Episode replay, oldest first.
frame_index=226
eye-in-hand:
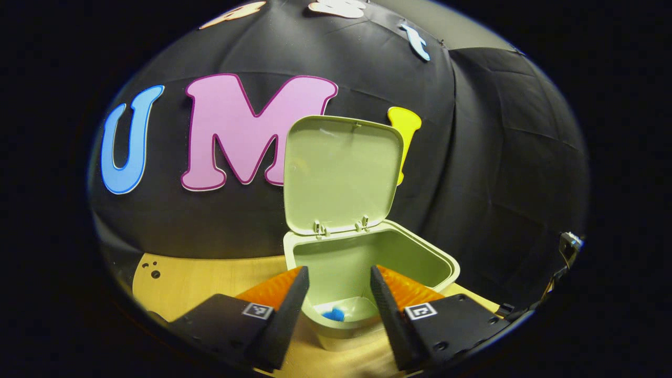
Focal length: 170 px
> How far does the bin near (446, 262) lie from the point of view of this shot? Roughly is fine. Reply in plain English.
About 18 centimetres.
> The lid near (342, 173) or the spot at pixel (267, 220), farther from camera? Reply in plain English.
The spot at pixel (267, 220) sits farther back.
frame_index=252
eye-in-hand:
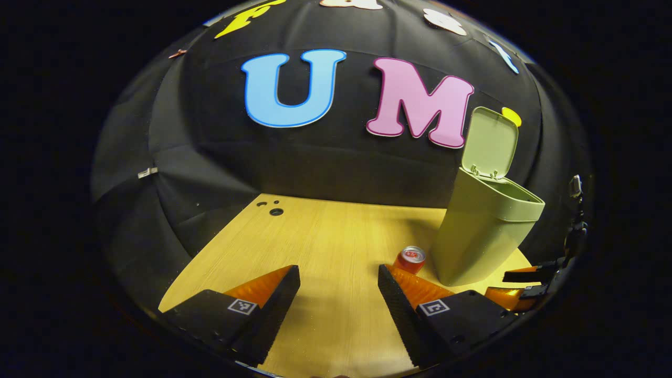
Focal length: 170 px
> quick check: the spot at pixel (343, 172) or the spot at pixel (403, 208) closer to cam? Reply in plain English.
Pretty sure it's the spot at pixel (343, 172).
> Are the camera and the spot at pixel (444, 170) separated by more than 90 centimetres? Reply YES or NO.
NO
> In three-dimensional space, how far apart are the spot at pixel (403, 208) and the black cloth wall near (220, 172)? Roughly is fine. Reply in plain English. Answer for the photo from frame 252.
80 centimetres
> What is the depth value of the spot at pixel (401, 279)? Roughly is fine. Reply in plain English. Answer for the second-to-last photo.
About 10 centimetres from the camera.
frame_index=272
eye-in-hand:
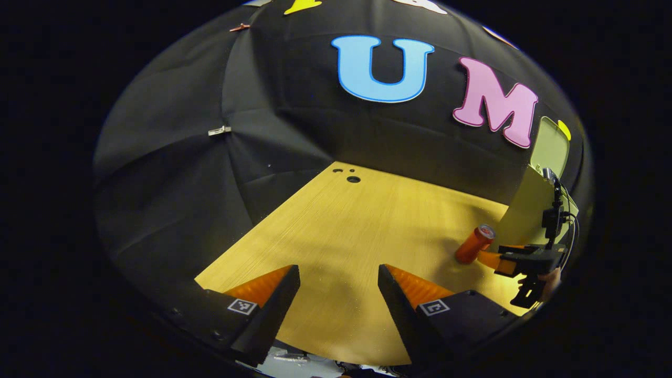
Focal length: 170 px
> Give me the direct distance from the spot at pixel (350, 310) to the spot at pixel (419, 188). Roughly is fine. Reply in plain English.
I get 56 centimetres.
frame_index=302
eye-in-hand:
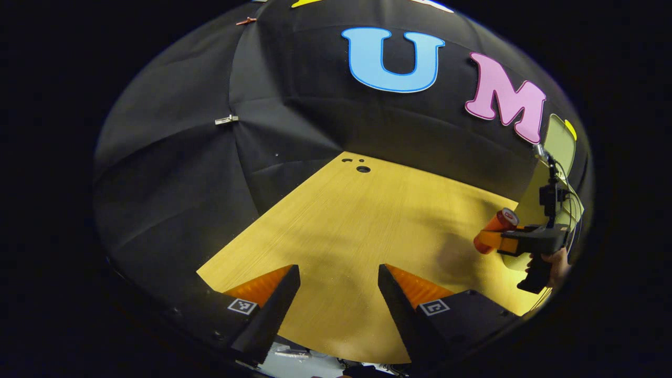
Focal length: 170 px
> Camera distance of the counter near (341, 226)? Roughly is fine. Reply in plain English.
Roughly 39 centimetres.
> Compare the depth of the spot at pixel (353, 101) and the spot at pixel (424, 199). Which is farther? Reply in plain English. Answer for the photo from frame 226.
Farther: the spot at pixel (424, 199)
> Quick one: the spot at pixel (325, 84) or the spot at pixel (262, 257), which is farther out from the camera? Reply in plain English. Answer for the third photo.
It's the spot at pixel (325, 84).
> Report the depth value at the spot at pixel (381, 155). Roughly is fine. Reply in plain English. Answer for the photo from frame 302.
The camera is 66 centimetres from the spot at pixel (381, 155).
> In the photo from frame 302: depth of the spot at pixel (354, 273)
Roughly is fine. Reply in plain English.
It's about 28 centimetres away.
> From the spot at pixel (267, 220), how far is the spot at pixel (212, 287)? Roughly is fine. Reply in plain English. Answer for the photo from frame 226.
Straight line: 32 centimetres.
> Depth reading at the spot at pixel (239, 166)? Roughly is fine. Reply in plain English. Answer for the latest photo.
60 centimetres, roughly.
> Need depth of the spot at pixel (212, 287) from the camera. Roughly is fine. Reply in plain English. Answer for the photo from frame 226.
Approximately 32 centimetres.
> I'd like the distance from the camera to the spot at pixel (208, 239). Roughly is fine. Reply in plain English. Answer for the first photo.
Looks like 37 centimetres.
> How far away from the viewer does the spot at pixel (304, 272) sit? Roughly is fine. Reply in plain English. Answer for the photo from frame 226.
The depth is 12 centimetres.
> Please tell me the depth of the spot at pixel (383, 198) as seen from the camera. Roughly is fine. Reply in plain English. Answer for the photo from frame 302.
The spot at pixel (383, 198) sits about 49 centimetres away.
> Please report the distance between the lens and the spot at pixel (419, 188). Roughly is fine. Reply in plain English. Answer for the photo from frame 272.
62 centimetres or so.
